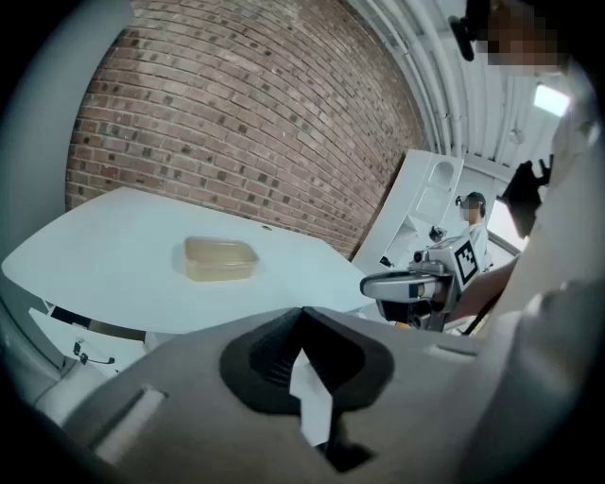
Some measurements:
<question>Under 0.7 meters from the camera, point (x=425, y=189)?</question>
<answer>no</answer>
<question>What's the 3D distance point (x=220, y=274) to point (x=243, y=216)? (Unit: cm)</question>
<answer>52.2</answer>
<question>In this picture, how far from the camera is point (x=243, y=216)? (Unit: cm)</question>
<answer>73.1</answer>
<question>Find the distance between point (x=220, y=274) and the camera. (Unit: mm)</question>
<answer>272</answer>
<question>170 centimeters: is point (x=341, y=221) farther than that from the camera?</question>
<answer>no</answer>
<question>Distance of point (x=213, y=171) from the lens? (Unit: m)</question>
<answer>0.551</answer>
